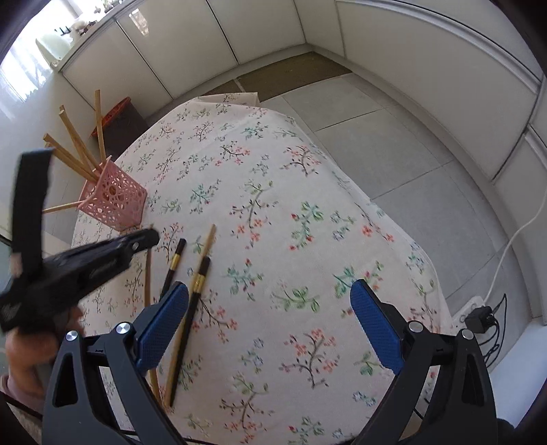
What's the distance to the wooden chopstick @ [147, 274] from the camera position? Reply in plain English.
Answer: I'd estimate 250 mm.
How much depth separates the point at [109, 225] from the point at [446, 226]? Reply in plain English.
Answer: Around 93 mm deeper.
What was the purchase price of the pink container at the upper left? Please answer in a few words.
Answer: Cannot be determined from the photo
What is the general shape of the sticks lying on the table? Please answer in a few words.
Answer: Long, thin and straight
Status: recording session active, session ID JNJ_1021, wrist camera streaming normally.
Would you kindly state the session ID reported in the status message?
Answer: The reported session ID is JNJ_1021.
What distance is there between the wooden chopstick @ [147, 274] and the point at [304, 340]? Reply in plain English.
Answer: It comes to 219 mm.
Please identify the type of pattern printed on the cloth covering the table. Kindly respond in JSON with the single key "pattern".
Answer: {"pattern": "floral"}
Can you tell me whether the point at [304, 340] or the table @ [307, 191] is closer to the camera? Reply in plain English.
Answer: The point at [304, 340] is the nearer one.
